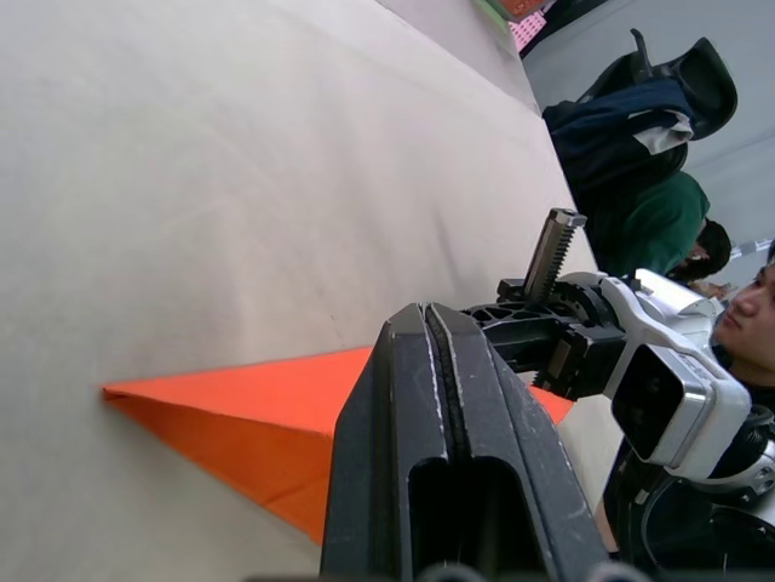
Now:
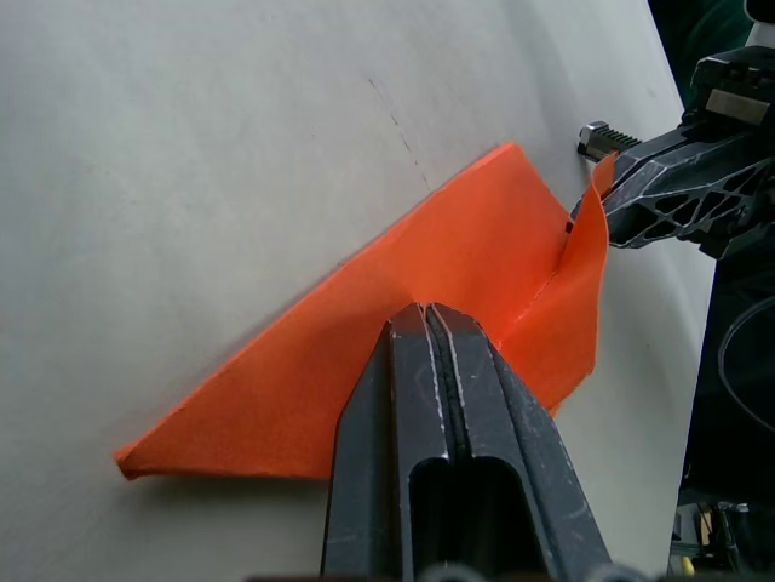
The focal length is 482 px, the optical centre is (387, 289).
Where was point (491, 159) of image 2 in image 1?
hidden
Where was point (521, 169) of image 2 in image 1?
hidden
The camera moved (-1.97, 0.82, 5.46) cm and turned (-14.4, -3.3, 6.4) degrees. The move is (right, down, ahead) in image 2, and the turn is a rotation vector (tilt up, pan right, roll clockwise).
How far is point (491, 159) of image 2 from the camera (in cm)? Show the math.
Match in image 1: hidden, so can't triangulate
Depth by eye ≈ 13.4 cm
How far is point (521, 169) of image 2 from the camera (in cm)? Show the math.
Match in image 1: hidden, so can't triangulate
Depth by eye ≈ 13.9 cm
